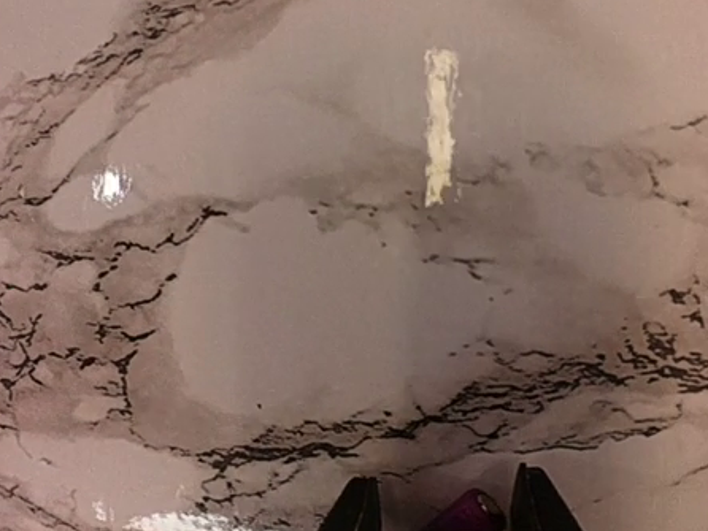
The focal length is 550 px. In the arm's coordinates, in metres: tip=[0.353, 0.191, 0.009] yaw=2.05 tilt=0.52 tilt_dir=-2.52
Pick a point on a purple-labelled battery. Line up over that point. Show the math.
Purple-labelled battery: at (472, 519)
Spot straight below the gripper: (446, 489)
Gap right in the picture ≈ 0.005 m
Gap up in the picture ≈ -0.006 m
Picture right, in the arm's axes = (cos(yaw), sin(yaw)) = (cos(2.05), sin(2.05)) = (-0.461, 0.887)
Picture up, in the arm's axes = (-sin(yaw), cos(yaw)) = (-0.887, -0.461)
Move = gap right × picture right + gap up × picture up = 0.005 × (-0.461, 0.887) + (-0.006) × (-0.887, -0.461) = (0.003, 0.007) m
Goal = tip + move = (0.353, 0.191) + (0.003, 0.007) = (0.356, 0.198) m
Distance to move = √(0.003² + 0.007²) = 0.008 m
Lined up before the move (within 0.02 m)? 0.008 < 0.02, so yes
